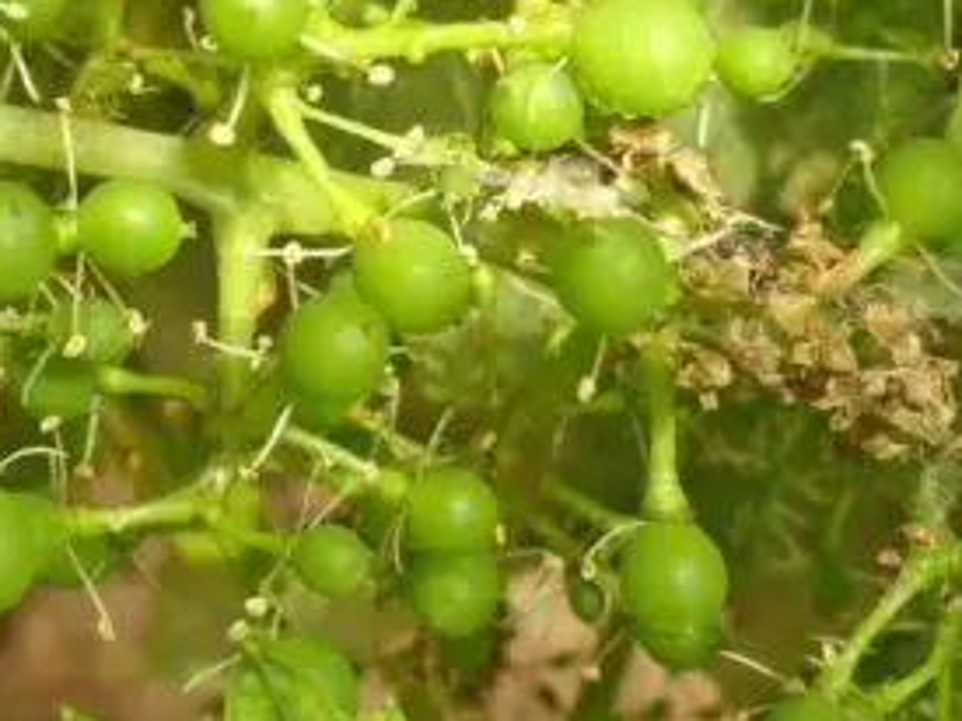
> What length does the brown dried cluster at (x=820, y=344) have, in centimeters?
1.5
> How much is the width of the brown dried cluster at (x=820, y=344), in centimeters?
0.7
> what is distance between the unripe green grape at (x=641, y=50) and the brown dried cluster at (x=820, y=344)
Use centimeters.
1.9
